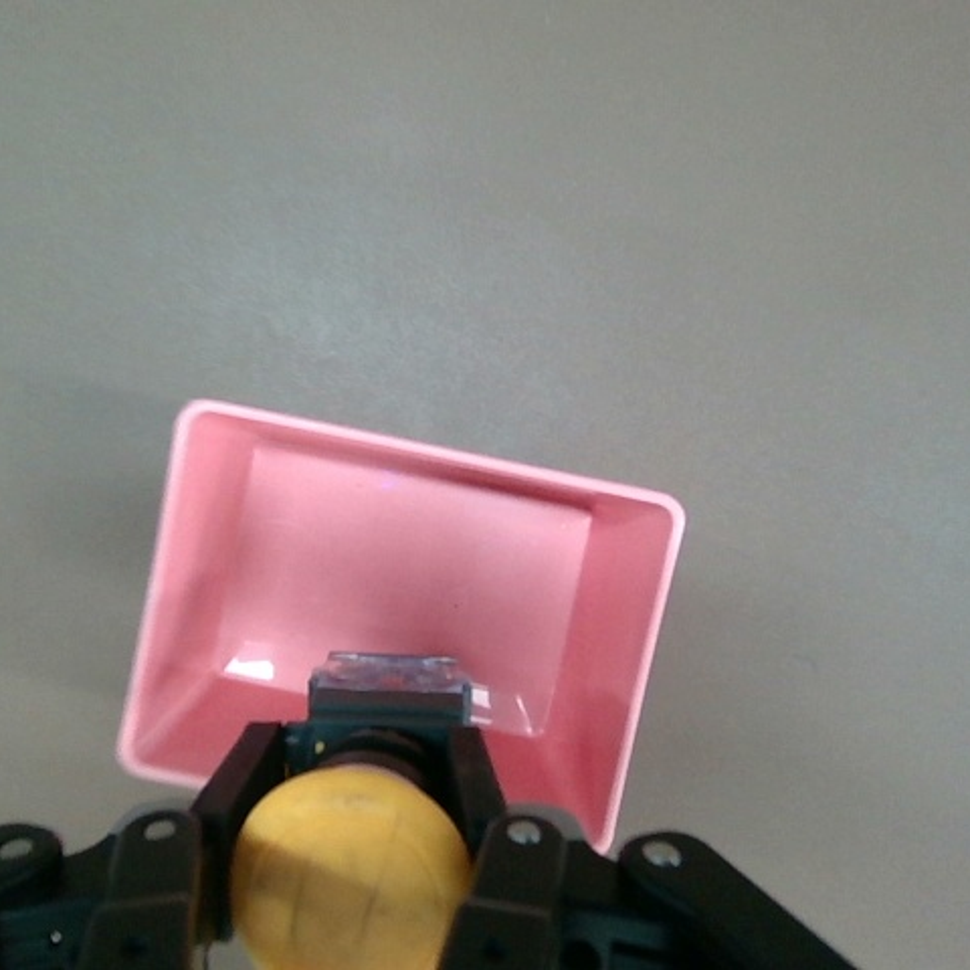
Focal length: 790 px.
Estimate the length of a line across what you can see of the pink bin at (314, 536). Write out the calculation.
Physical size: about 14.3 cm
Edges: (151, 583), (644, 682)
Size in the image = sqrt((644 - 151)^2 + (682 - 583)^2) = 503 px
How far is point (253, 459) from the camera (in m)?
0.28
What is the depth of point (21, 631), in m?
0.29
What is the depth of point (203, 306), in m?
0.28
